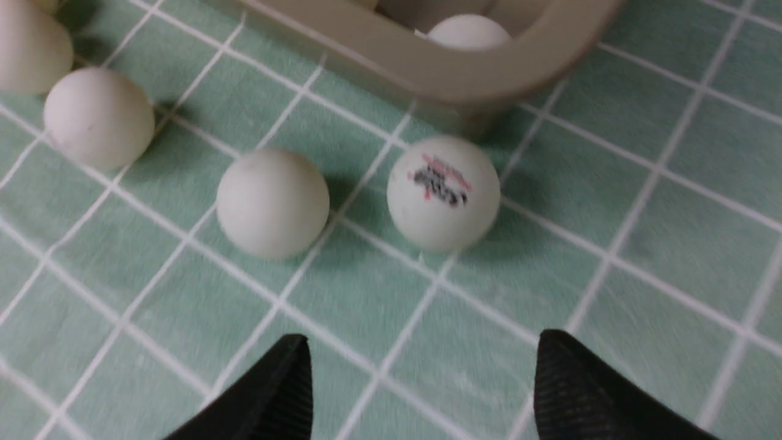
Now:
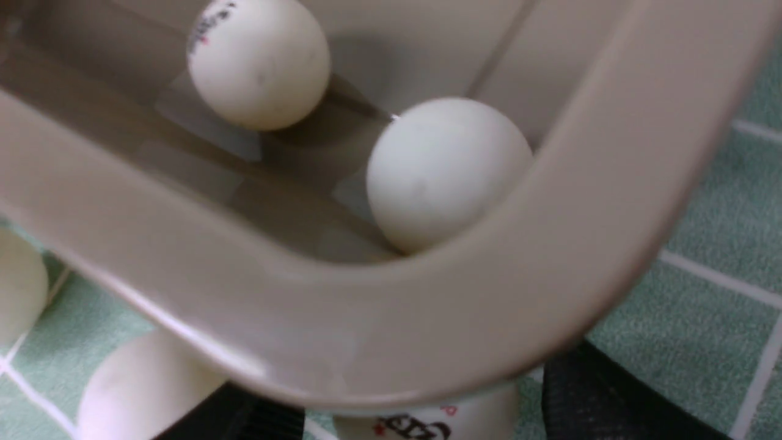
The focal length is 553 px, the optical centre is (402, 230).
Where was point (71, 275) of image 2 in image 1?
[168, 122]
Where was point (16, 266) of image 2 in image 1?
[140, 106]
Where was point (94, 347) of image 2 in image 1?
[191, 174]
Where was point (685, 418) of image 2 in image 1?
on the gripper
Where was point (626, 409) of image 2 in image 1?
on the gripper
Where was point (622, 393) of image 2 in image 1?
on the gripper
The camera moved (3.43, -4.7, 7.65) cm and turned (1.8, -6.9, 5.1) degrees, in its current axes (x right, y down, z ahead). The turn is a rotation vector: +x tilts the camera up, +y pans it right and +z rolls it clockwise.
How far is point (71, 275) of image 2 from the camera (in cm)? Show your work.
Same point in image 1: (168, 122)
Lens distortion: small
With the camera's turn undone = (168, 122) rotated by (-1.8, 6.9, -5.1) degrees = (237, 161)
Shift in x = 237 − 71 = 166 px
Pixels from centre = 237 − 402 = -165 px
Depth = (focal length × move right − pixels from centre × move ahead) ÷ shift = (553 × 3.43 − (-165) × 7.65) ÷ 166 = (1896.79 − (-1262.25)) ÷ 166 = 3159.04 ÷ 166 = 19.0 cm
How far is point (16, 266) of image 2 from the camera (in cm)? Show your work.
Same point in image 1: (140, 106)
Lens distortion: small
With the camera's turn undone = (140, 106) rotated by (-1.8, 6.9, -5.1) degrees = (210, 149)
Shift in x = 210 − 16 = 194 px
Pixels from centre = 210 − 402 = -192 px
Depth = (focal length × move right − pixels from centre × move ahead) ÷ shift = (553 × 3.43 − (-192) × 7.65) ÷ 194 = (1896.79 − (-1468.8)) ÷ 194 = 3365.59 ÷ 194 = 17.3 cm
